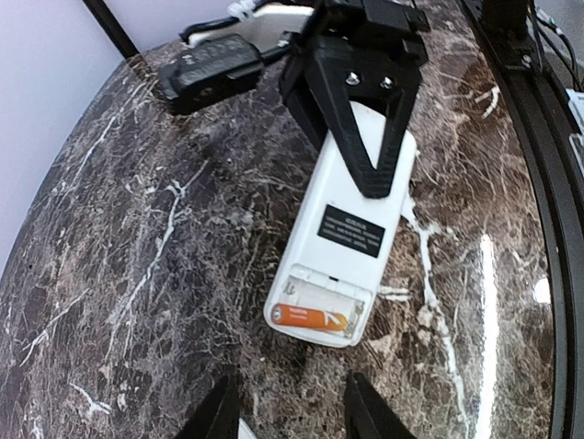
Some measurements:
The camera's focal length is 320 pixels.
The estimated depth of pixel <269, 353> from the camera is 0.210 meters.
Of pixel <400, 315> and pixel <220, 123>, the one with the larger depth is pixel <220, 123>.
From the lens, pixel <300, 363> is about 0.201 meters away.
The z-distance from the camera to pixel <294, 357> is 0.204 meters.
